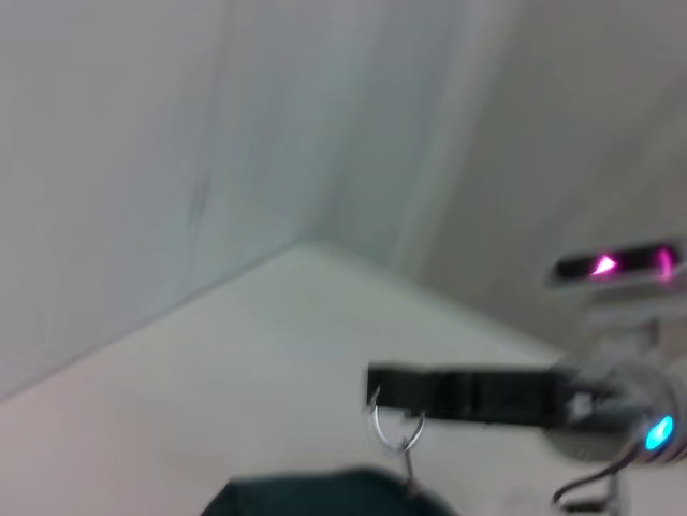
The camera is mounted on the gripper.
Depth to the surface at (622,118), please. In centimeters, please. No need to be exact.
Somewhere near 134 centimeters.
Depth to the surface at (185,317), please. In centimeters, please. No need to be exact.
Somewhere near 64 centimeters.
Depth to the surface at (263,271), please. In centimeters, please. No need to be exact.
Somewhere near 76 centimeters.
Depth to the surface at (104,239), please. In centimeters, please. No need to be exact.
Somewhere near 51 centimeters.
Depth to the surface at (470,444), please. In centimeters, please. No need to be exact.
Somewhere near 61 centimeters.
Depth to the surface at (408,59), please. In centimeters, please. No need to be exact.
Somewhere near 89 centimeters.
